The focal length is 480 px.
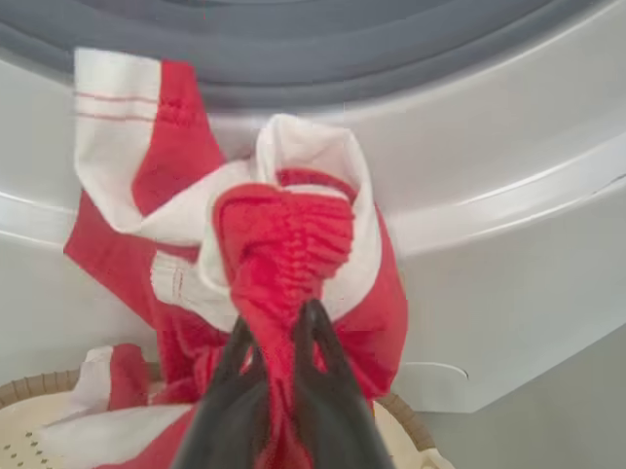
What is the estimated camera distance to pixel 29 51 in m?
0.180

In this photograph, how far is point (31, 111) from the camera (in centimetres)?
19.9

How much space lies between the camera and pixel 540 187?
0.234 metres

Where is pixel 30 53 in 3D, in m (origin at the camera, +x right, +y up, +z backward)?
(-0.109, 0.070, -0.180)

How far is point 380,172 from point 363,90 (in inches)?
1.69

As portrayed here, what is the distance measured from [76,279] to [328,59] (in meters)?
0.179

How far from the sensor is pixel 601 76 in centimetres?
20.6

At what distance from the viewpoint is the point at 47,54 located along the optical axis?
0.181 m

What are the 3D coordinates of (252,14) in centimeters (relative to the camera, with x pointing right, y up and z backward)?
(-2.5, 8.9, -19.7)

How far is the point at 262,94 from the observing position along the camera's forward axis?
203 millimetres

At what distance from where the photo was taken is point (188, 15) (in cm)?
18.9

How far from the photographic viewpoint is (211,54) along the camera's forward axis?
0.189 metres

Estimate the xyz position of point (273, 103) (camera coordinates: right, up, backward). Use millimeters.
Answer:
(-17, 55, -205)

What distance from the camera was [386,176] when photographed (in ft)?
0.774
